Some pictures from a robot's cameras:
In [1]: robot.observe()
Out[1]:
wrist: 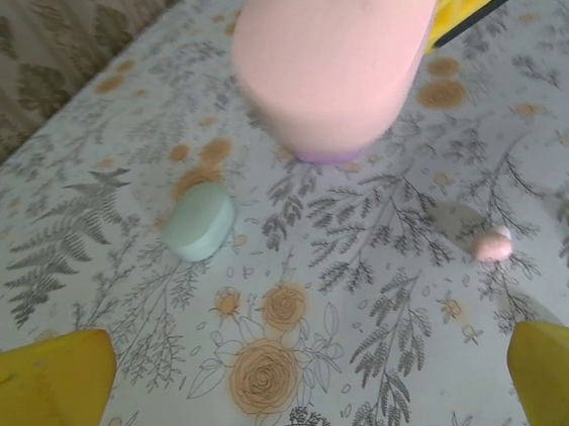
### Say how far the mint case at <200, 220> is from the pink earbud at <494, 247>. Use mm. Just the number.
185

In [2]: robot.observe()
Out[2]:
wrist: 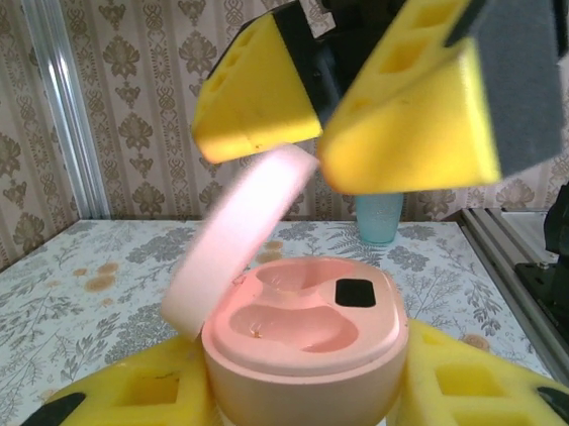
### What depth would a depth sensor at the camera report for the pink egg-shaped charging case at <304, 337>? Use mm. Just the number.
70

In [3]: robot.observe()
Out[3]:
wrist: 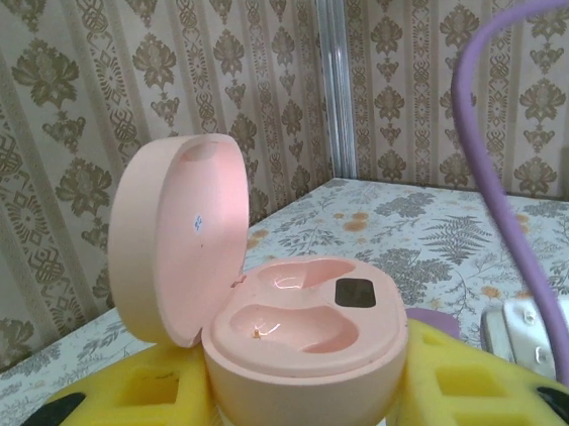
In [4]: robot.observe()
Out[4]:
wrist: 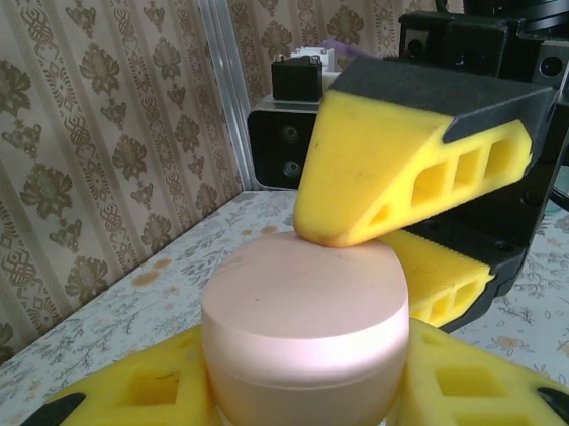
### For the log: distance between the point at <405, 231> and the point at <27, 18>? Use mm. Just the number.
562

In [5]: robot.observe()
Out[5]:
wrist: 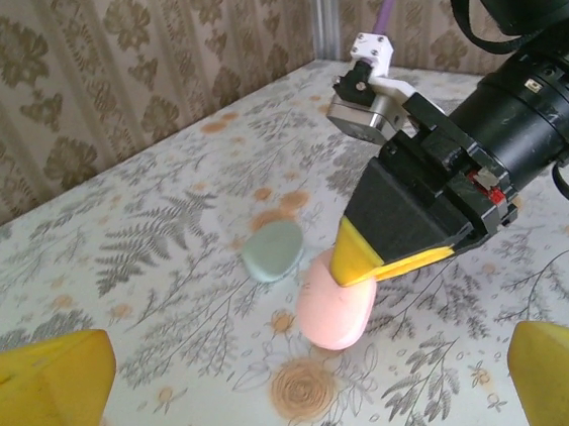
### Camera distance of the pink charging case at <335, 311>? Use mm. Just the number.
224

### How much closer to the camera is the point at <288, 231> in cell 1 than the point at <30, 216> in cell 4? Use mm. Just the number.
225

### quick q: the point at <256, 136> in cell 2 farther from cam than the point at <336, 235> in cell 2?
No

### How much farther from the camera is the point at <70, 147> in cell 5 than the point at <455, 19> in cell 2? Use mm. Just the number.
421

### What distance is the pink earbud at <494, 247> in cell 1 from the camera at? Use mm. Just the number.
215

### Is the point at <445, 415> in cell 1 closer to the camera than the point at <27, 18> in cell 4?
Yes

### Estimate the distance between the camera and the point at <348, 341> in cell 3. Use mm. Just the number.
69

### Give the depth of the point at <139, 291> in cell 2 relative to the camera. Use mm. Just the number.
537

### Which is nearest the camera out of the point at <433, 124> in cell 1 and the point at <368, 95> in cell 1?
point at <368, 95> in cell 1

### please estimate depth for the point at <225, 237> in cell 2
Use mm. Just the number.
69

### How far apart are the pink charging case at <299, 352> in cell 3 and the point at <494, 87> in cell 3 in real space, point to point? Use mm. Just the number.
762

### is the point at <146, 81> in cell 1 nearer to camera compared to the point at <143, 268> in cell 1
No

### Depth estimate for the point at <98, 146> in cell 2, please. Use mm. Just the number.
777

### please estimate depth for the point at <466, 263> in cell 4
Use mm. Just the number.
129

